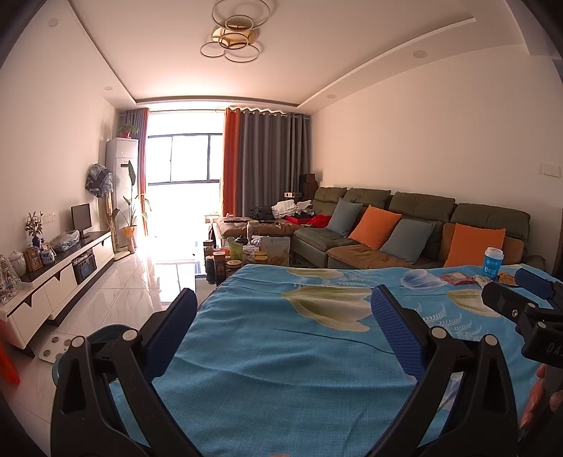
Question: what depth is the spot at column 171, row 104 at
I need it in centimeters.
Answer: 285.6

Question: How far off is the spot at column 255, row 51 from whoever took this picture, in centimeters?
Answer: 174.0

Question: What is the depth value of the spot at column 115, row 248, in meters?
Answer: 2.367

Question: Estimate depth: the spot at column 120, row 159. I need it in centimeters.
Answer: 245.4

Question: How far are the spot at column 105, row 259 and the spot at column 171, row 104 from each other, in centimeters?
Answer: 263.6

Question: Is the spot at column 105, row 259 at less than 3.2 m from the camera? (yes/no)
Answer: Yes.

